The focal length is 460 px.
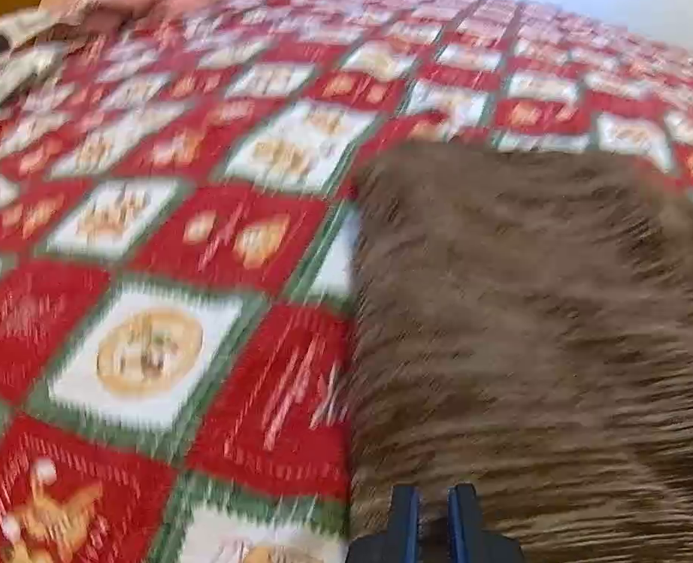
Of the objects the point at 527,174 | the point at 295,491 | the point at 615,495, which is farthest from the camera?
the point at 527,174

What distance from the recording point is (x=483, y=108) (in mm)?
392

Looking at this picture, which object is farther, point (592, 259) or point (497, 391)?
point (592, 259)

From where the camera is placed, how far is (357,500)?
13.8cm

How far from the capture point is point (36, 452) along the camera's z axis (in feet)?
0.51

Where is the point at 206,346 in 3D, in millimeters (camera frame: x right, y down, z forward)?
(-64, 27, 201)

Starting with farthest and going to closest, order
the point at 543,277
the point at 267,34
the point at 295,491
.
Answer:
the point at 267,34 → the point at 543,277 → the point at 295,491

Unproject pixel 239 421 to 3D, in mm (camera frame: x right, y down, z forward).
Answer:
(-44, 53, 174)

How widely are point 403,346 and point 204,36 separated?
65.4 centimetres

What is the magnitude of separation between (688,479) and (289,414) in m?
0.15

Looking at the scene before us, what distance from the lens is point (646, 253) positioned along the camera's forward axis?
19.9 cm

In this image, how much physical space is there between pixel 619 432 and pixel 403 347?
0.08 metres

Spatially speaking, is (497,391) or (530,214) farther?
(530,214)

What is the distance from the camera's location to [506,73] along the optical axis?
1.559 feet

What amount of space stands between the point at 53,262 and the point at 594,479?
0.993 ft

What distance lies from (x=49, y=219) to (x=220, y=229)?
0.15 metres

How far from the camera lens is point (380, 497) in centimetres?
13.3

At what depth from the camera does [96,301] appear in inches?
8.74

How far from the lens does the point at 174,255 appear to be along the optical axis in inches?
9.73

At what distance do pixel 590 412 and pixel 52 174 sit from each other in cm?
42.1

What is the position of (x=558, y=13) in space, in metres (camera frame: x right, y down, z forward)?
(0.492, -0.723, 0.951)

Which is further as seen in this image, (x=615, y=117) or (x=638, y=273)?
(x=615, y=117)

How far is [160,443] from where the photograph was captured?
0.16 m
